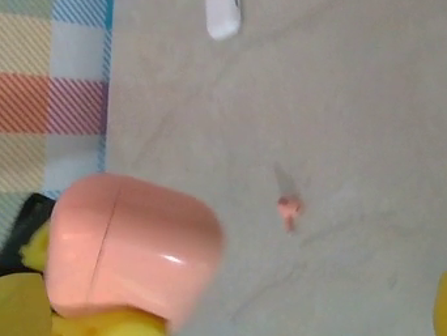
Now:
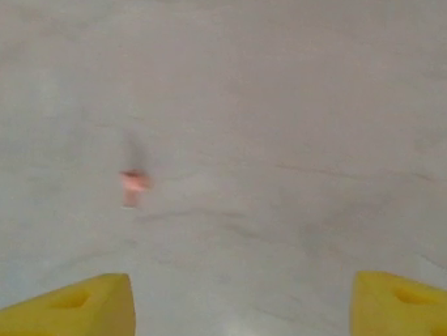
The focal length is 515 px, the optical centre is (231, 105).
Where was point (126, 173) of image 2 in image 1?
[281, 202]
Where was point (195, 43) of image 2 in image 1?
[311, 66]
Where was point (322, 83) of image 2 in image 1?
[436, 64]
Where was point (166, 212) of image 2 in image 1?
[325, 229]
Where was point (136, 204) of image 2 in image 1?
[297, 229]
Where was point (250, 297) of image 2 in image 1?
[424, 294]
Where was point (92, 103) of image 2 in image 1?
[238, 148]
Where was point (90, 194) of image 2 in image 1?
[255, 229]
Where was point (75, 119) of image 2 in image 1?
[227, 166]
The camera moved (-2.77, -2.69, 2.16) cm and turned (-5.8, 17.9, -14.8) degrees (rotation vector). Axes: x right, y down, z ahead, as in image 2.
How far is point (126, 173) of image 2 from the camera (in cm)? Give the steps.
In image 1: (281, 202)
Lens distortion: small
With the camera's turn undone = (281, 202) rotated by (5.8, -17.9, 14.8) degrees = (100, 139)
Disparity in y = 139 - 173 = -34 px
Pixels from centre = 139 - 105 = 34 px
Depth = (focal length * move down - pixels from centre * move ahead) / disparity = (515 * (-2.69) - 34 * 2.16) / (-34) = (-1385.35 - 73.44) / (-34) = -1458.79 / (-34) = 42.9 cm
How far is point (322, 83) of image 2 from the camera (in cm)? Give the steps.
In image 1: (436, 64)
Lens distortion: small
With the camera's turn undone = (436, 64) rotated by (5.8, -17.9, 14.8) degrees = (278, 47)
Disparity in x = 278 - 322 = -44 px
Pixels from centre = 278 - 231 = 47 px
Depth = (focal length * move right - pixels from centre * move ahead) / disparity = (515 * (-2.77) - 47 * 2.16) / (-44) = (-1426.55 - 101.52) / (-44) = -1528.07 / (-44) = 34.7 cm
